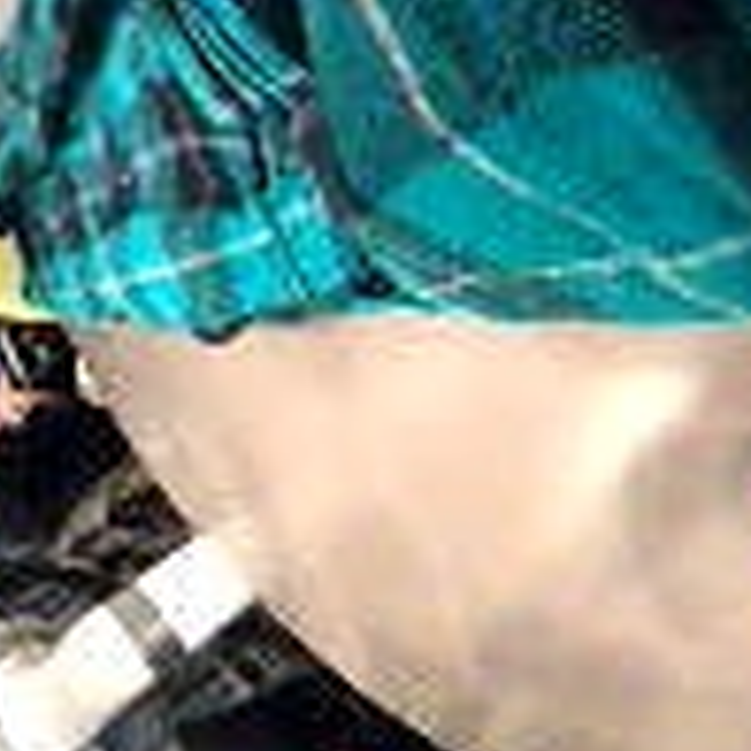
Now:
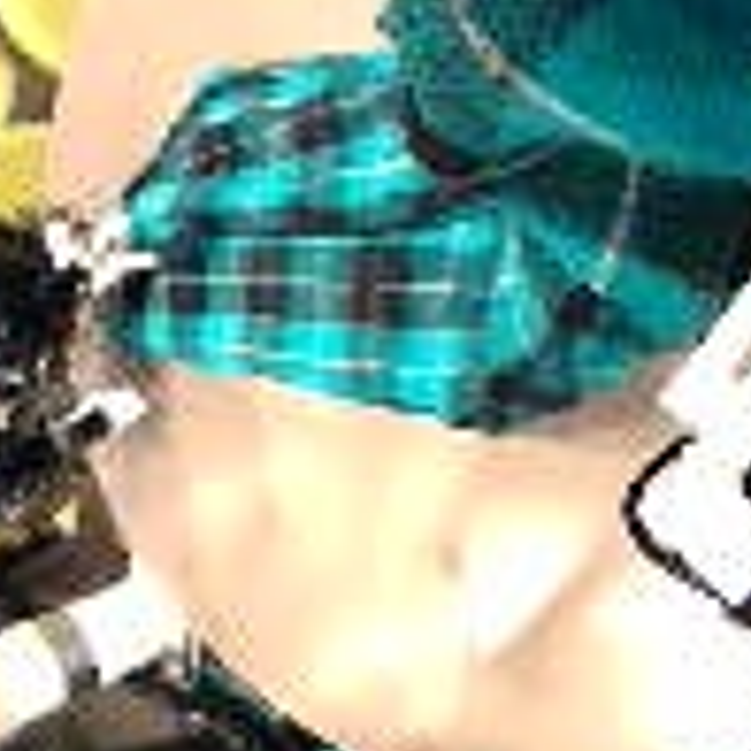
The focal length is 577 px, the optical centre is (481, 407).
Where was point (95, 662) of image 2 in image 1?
[174, 631]
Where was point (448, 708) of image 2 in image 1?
[492, 713]
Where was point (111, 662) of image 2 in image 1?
[190, 627]
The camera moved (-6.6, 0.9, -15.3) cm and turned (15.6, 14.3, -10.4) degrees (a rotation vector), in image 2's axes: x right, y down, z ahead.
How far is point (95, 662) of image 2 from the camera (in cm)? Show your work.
Match in image 1: (174, 631)
Lens distortion: too large to triangulate
Depth by eye ≈ 49.9 cm
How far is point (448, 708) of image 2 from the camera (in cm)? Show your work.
Match in image 1: (492, 713)
Lens distortion: too large to triangulate
Depth by eye ≈ 35.9 cm
